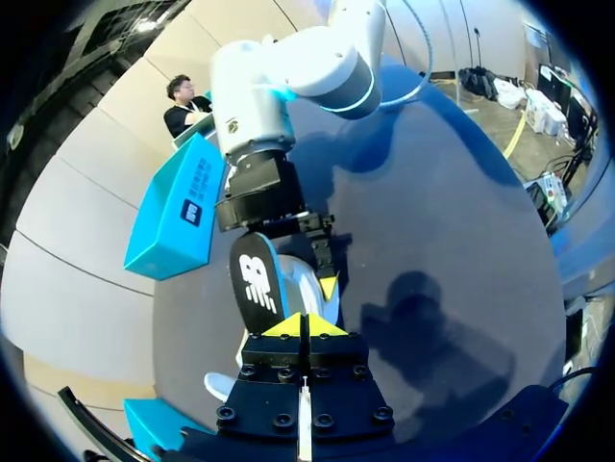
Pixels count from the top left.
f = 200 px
So how far away from us is the shoe at (309,290) in this picture? A rough figure will do.
=> 21 centimetres
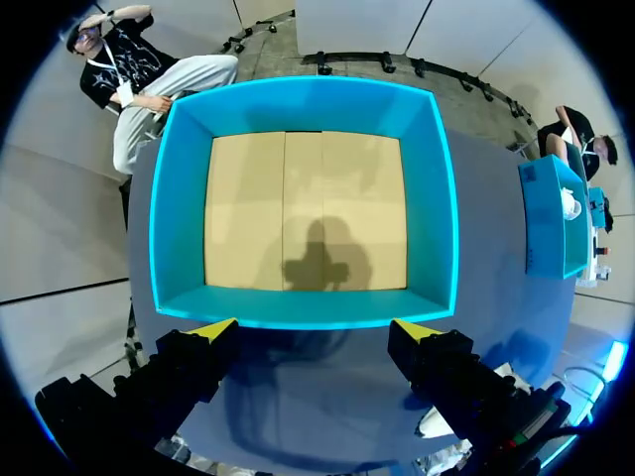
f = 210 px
So how far away from us is the spot at (168,331) in this picture? A rough figure will do.
=> 34 centimetres
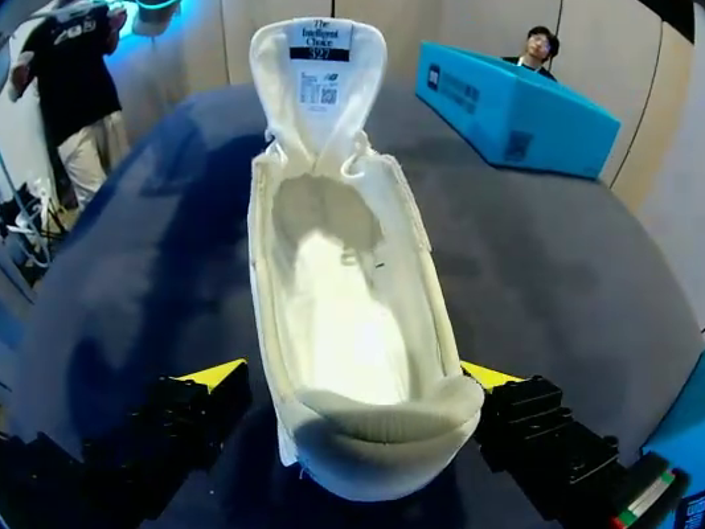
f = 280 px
So how far away from us is the white tongue at (316,65) in this picture? A rough figure will do.
=> 13 centimetres
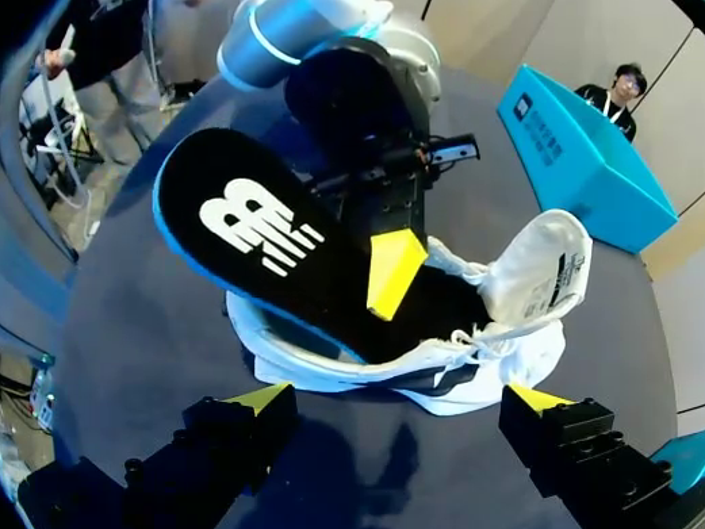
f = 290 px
So how far away from us is the spot at (382,306) in this picture? A rough figure will do.
=> 12 centimetres
